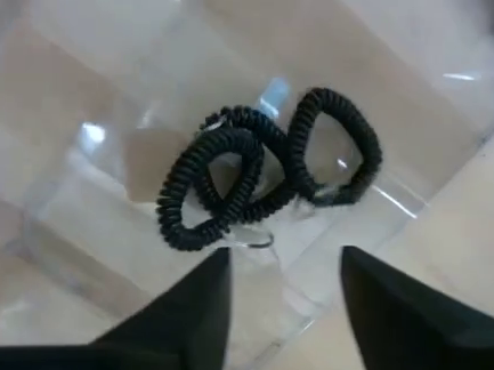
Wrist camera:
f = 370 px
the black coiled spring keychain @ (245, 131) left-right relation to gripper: left
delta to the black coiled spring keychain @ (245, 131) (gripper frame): left by 1.6 cm, up by 2.9 cm and forward by 6.0 cm
